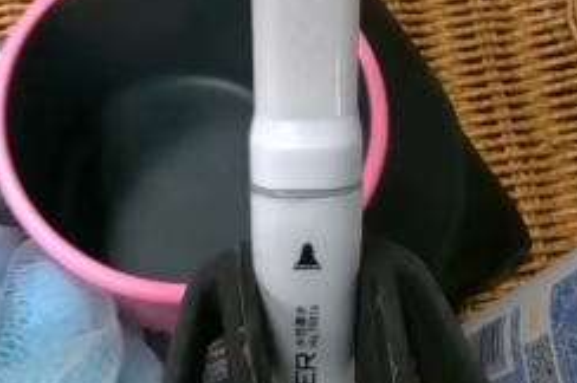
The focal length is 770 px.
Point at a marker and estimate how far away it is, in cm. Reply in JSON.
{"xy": [308, 133], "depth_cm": 10.1}
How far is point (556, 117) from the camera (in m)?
0.272
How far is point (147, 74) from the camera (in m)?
0.207
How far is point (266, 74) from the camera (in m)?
0.100
